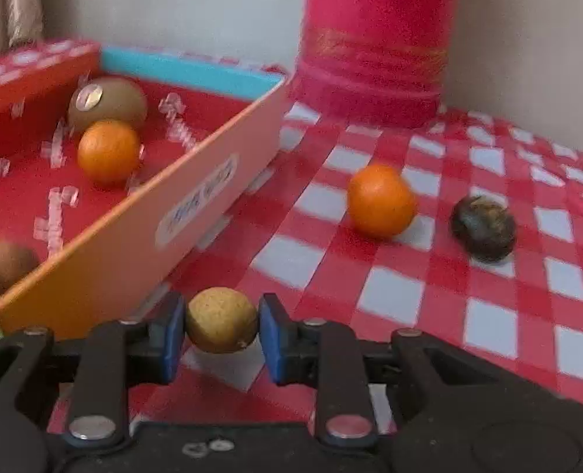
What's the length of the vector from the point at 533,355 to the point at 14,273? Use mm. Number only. 243
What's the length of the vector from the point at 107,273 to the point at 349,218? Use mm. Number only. 156
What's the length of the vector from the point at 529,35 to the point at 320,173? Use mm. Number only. 336
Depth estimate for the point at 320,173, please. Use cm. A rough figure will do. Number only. 30
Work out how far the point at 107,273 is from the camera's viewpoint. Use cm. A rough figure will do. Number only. 15
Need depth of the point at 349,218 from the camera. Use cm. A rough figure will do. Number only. 26
